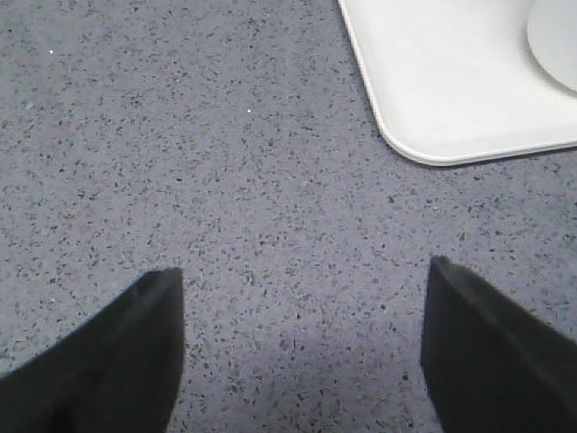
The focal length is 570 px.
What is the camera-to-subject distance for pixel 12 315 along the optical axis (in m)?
0.280

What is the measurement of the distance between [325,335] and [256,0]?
9.20 inches

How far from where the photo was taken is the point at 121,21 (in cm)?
37.4

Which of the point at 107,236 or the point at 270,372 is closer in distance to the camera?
the point at 270,372

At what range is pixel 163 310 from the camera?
105 millimetres

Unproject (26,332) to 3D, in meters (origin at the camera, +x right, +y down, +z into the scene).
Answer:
(-0.121, 0.053, 0.276)

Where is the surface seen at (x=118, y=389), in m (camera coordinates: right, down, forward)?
(-0.024, 0.025, 0.086)

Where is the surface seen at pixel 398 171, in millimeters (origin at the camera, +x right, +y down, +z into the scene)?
(61, -25, 316)

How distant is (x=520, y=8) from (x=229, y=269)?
263 mm

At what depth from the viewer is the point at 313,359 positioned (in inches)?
10.54

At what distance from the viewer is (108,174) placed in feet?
1.039

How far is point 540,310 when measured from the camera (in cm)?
27.8

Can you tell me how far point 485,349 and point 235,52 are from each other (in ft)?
0.995

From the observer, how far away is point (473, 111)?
13.16 inches

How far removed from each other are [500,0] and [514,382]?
1.176 ft

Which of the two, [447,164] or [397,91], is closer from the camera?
[447,164]

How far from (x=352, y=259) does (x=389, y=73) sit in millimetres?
128

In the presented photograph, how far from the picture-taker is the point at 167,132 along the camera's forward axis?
0.330m

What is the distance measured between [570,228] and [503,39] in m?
0.137

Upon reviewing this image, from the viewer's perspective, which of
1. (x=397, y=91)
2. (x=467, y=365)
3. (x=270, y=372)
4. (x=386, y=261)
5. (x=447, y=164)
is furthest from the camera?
(x=397, y=91)

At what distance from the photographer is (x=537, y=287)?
0.283m

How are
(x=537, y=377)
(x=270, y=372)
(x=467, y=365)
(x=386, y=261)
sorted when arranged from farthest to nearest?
1. (x=386, y=261)
2. (x=270, y=372)
3. (x=467, y=365)
4. (x=537, y=377)

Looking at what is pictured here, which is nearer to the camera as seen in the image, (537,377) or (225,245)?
(537,377)
